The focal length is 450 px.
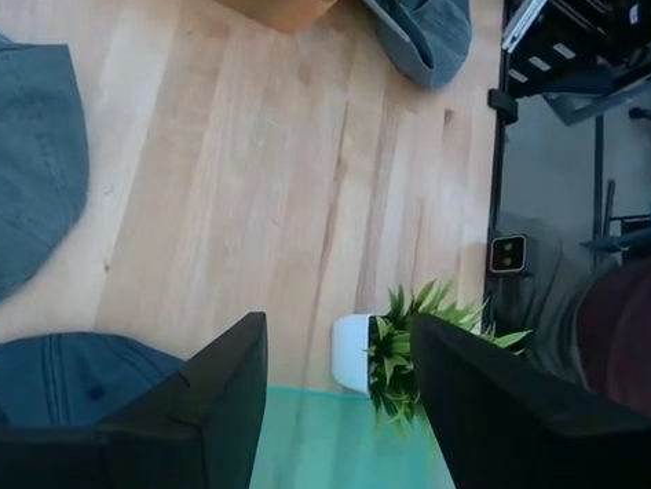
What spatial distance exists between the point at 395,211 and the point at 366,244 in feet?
0.19

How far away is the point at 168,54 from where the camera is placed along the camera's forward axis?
1.278 feet

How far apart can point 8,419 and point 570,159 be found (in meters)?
2.56

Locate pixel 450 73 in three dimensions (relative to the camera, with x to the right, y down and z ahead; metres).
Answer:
(0.154, -0.211, 0.564)

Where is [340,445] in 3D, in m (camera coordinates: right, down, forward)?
(0.014, 0.193, 0.427)

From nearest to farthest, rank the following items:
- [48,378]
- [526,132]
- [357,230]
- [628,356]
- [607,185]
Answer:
[48,378]
[357,230]
[628,356]
[526,132]
[607,185]

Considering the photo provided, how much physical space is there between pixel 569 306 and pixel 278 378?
765 mm

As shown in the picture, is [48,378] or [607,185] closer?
[48,378]

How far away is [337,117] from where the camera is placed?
18.92 inches

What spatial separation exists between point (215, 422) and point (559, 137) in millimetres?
2586

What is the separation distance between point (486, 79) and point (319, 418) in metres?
0.50

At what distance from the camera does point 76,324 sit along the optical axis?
0.32 m

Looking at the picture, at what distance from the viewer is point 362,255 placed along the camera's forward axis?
0.47m

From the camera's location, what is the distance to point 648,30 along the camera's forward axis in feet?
2.59

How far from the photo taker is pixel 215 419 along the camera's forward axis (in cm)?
6.2

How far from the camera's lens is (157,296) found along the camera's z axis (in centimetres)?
35.5

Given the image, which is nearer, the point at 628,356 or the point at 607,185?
the point at 628,356

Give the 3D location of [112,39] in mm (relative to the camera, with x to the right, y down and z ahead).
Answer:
(-181, -174, 364)

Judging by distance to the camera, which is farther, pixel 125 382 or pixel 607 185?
pixel 607 185

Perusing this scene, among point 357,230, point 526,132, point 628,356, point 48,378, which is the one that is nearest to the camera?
point 48,378

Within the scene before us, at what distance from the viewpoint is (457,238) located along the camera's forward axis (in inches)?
21.71

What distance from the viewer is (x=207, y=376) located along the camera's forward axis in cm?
7.1

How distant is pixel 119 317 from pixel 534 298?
0.90 meters
